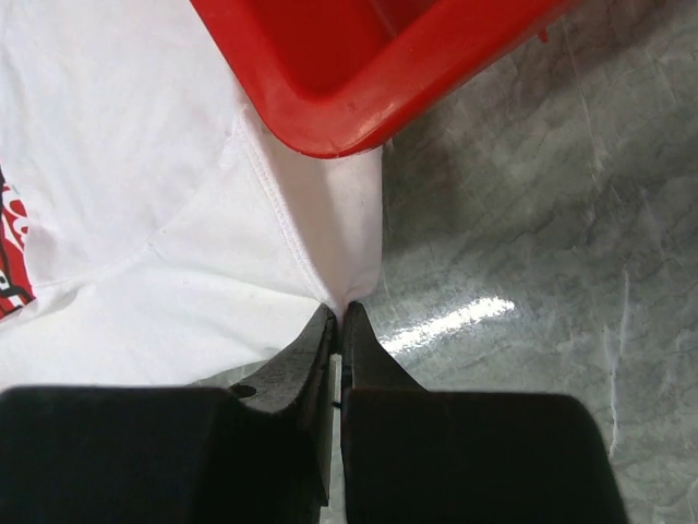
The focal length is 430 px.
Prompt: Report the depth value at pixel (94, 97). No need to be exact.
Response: about 24 cm

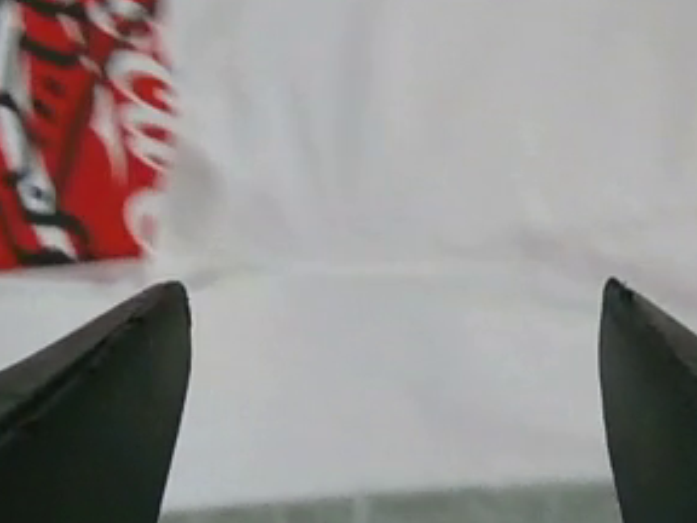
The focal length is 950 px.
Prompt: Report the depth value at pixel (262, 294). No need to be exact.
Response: about 36 cm

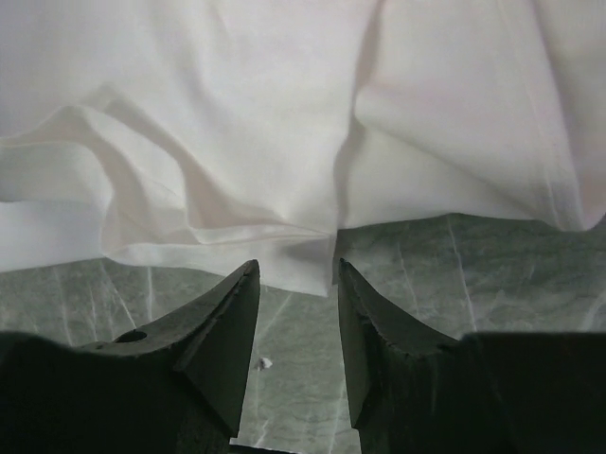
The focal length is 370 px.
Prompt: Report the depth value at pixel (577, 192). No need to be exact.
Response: about 10 cm

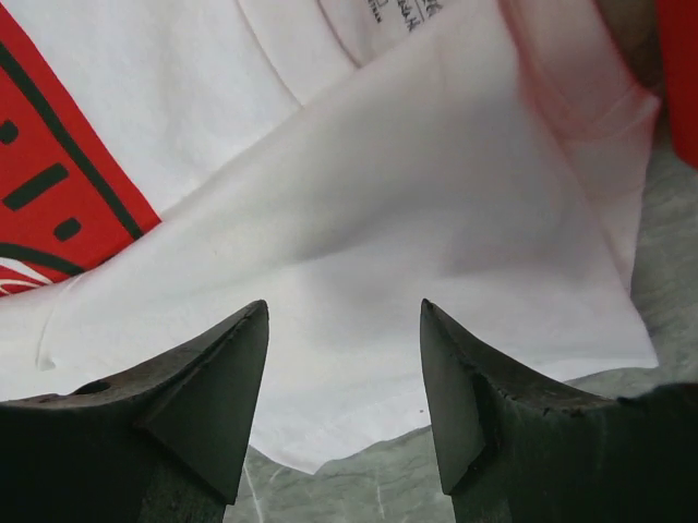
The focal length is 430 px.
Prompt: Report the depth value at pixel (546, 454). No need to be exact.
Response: about 5 cm

